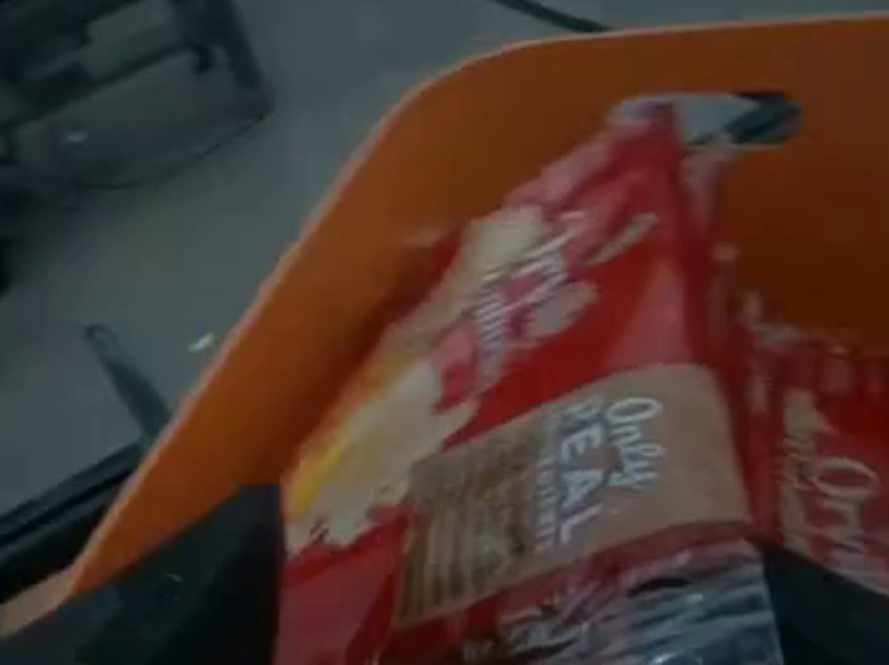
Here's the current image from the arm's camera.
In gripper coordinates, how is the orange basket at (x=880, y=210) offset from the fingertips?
right 0.14 m, then up 0.02 m, then forward 0.16 m
